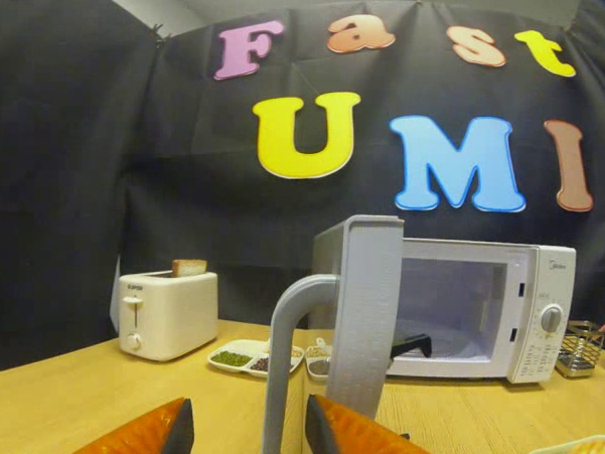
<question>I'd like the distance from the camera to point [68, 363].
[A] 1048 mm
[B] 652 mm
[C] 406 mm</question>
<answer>C</answer>
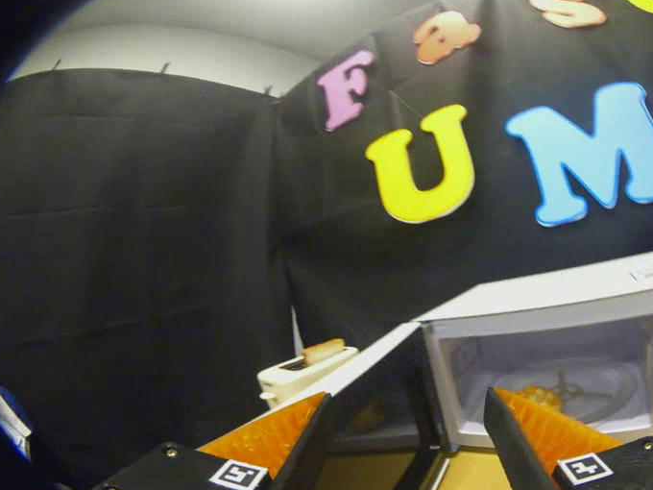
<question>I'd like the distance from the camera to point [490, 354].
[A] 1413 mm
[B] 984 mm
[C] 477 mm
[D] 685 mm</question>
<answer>C</answer>
